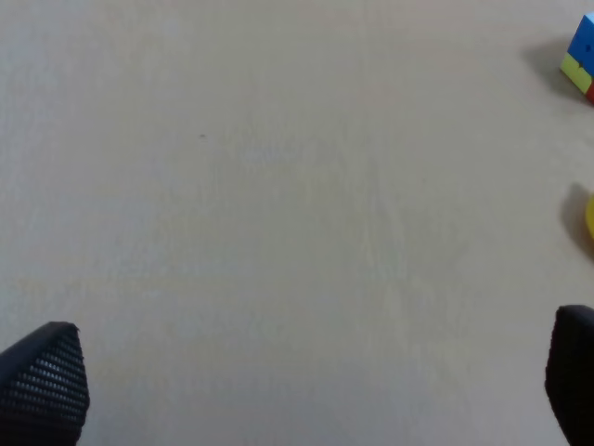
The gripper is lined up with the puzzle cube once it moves 9.0 inches right and 0.3 inches up.
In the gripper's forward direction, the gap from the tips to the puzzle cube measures 15.0 inches.
